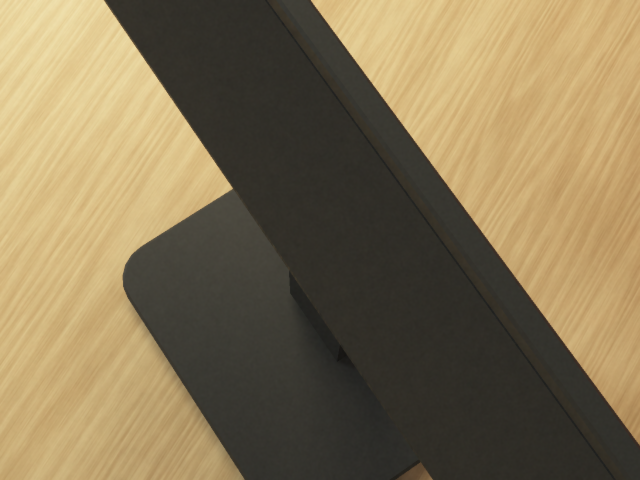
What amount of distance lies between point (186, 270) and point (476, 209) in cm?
20.1

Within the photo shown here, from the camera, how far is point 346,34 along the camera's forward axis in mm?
811

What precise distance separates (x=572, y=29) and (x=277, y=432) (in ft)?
1.17

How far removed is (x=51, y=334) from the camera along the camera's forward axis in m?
0.75

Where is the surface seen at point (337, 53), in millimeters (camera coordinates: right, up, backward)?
(5, 51, -309)

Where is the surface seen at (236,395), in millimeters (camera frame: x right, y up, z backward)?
(-54, -100, -731)

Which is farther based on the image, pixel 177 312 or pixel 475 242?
pixel 177 312

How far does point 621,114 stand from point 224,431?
13.85 inches

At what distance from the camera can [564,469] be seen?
32.7 cm

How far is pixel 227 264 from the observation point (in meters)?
0.75

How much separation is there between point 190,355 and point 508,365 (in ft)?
1.46

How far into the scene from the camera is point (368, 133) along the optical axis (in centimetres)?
30.8

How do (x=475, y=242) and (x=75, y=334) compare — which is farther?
(x=75, y=334)

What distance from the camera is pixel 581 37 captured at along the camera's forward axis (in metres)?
0.81

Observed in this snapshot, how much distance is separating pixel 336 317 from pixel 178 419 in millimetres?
222

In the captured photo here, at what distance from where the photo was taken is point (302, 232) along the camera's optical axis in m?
0.50

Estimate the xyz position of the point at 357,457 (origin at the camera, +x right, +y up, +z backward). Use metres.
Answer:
(0.024, -0.138, -0.721)

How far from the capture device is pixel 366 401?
0.73 metres

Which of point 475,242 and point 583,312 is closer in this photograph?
point 475,242

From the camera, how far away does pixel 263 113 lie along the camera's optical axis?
0.42 metres

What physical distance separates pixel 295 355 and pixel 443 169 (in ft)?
0.55
